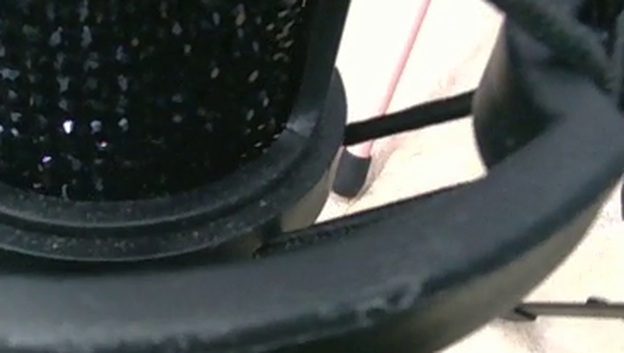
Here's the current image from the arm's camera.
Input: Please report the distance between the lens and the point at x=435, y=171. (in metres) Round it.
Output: 0.44 metres
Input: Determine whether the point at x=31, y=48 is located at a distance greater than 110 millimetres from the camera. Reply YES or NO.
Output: NO
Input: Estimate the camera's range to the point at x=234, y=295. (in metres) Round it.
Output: 0.05 metres
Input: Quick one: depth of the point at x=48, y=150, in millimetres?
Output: 65 millimetres
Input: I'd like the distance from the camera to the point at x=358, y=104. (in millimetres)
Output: 477 millimetres
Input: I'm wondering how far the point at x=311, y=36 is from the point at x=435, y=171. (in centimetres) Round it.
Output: 37 centimetres
